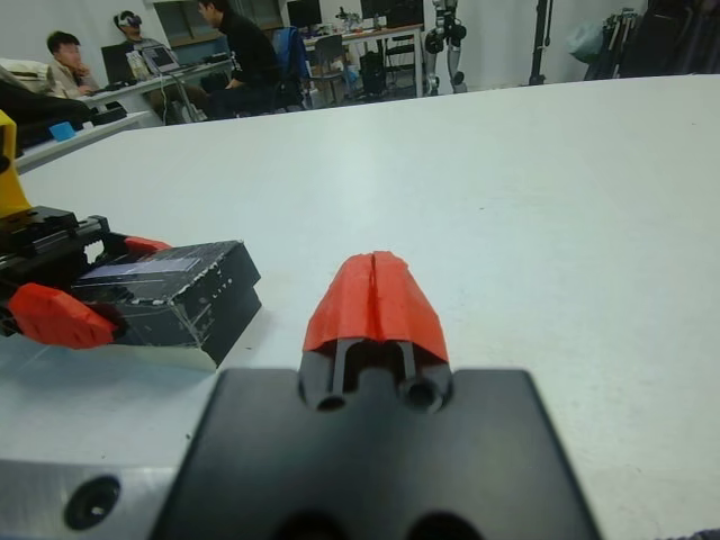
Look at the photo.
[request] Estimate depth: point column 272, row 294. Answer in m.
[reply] 0.210 meters
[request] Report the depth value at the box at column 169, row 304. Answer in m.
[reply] 0.147 meters
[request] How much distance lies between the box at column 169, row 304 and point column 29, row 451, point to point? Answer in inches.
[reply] 3.6 inches
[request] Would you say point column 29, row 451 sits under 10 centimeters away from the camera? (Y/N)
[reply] N
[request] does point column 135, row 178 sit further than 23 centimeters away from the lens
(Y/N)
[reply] Y
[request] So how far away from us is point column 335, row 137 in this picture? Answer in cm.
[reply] 46.7 centimeters
